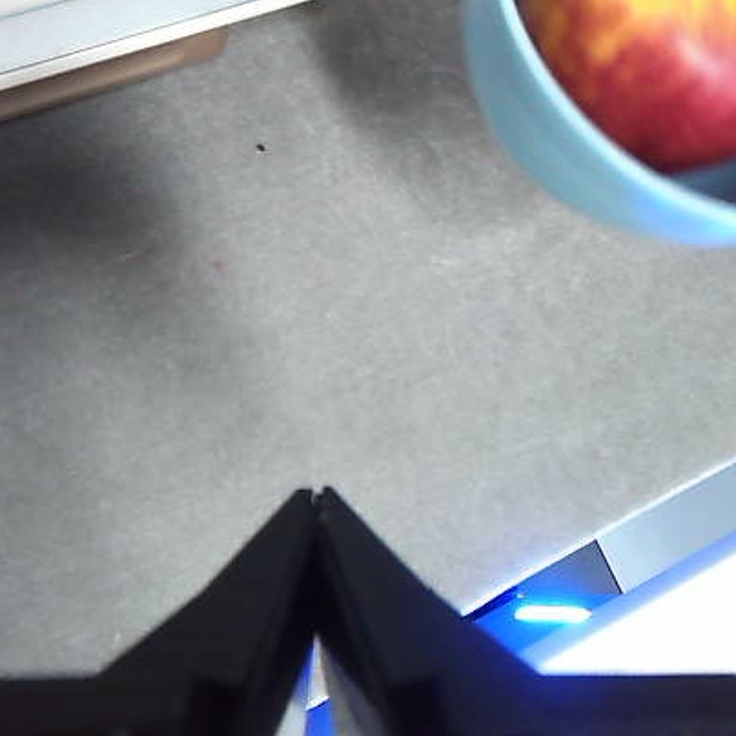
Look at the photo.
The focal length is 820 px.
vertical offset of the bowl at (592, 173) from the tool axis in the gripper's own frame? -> Looks like 1.4 inches up.
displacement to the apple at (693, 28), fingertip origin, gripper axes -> 4.0 inches right, 2.9 inches up and 5.3 inches forward in the gripper frame.
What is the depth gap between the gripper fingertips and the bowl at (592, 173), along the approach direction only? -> Approximately 5.0 inches.
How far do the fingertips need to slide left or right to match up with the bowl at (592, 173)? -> Around 3.0 inches right.
